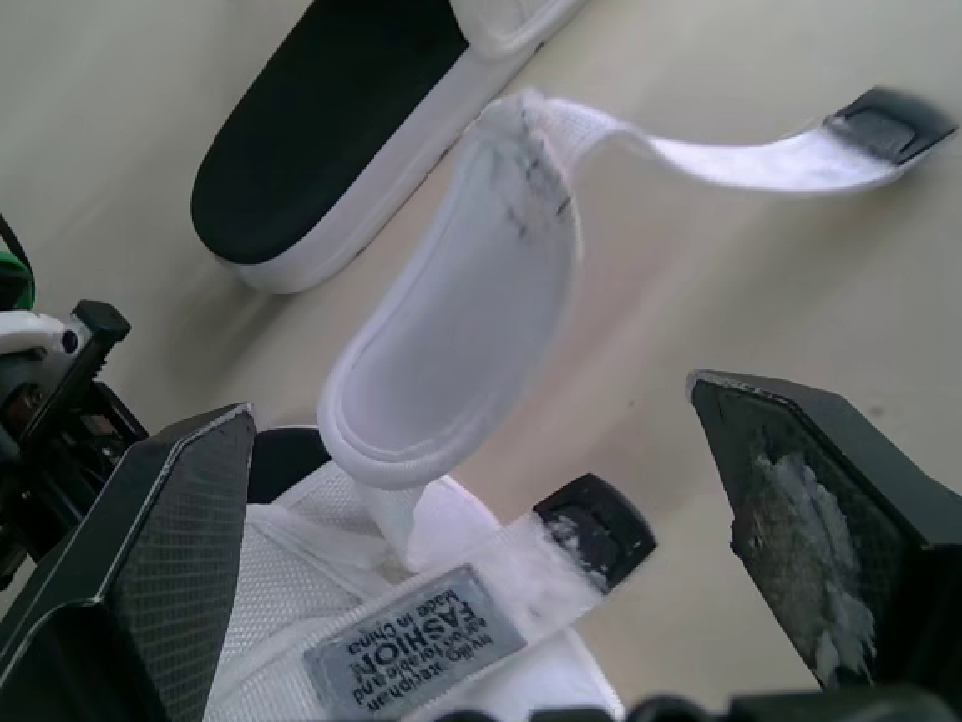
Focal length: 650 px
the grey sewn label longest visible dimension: 1.6 inches.
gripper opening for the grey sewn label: 0.8 inches.
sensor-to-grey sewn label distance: 5.1 inches.
